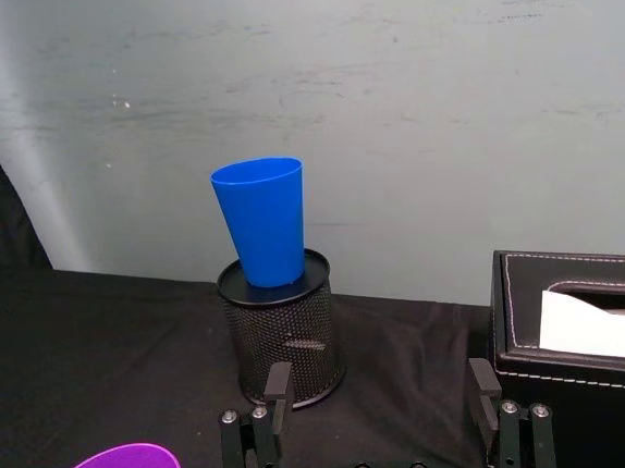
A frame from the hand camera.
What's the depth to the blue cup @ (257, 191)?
26.7 centimetres
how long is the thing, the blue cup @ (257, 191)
9.4 centimetres
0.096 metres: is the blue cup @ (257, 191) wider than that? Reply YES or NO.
NO
